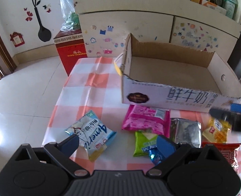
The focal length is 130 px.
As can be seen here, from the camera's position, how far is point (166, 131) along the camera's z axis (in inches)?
7.48

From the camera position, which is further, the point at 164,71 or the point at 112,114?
the point at 164,71

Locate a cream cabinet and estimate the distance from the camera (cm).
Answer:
(153, 25), 30.6 cm

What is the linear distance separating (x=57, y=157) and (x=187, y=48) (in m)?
0.41

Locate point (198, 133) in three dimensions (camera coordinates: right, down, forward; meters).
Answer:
(0.143, 0.062, 0.192)

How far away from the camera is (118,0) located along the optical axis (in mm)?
254

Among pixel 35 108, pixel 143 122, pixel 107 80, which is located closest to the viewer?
pixel 143 122

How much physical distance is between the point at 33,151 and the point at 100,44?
14.23 inches

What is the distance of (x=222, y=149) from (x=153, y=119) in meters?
0.15

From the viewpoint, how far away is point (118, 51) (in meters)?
0.38

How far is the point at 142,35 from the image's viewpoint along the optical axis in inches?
13.20

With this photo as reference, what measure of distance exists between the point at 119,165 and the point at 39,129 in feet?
1.78

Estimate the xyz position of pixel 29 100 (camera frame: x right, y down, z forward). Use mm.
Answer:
(-586, 7, 660)

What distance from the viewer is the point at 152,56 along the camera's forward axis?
0.37 m

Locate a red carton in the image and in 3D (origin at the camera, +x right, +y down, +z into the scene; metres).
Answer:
(72,51), at (-0.241, -0.238, 0.577)

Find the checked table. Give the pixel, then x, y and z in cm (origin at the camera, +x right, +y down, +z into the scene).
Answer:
[92, 87], at (-6.7, -2.7, 29.9)

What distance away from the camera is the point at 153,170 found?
2.33 inches

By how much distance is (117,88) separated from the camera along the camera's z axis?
0.30 metres

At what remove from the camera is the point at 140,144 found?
0.20 metres

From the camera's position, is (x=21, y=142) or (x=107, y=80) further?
(x=21, y=142)
